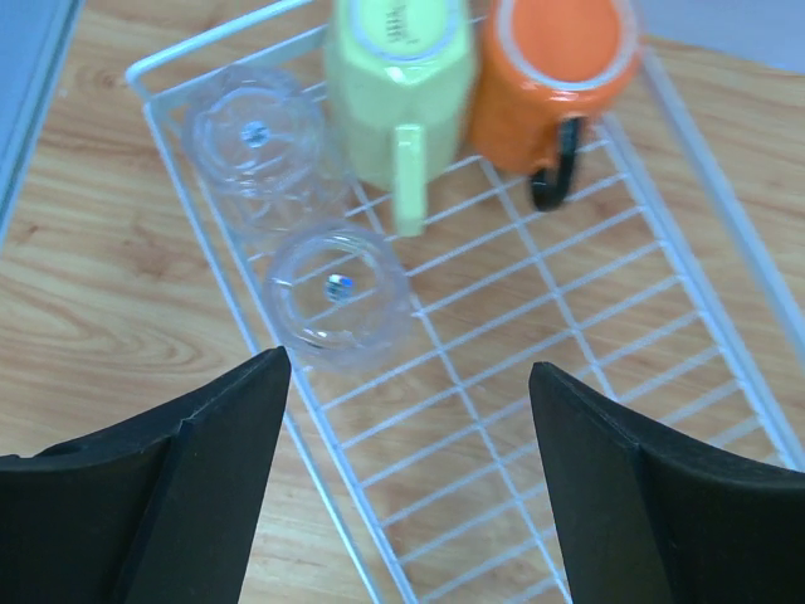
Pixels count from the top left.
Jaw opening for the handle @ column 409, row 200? 16 mm
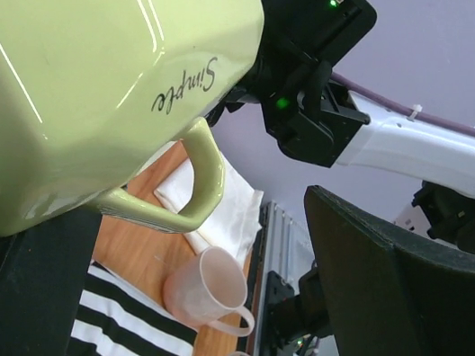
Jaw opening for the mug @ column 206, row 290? 103 mm
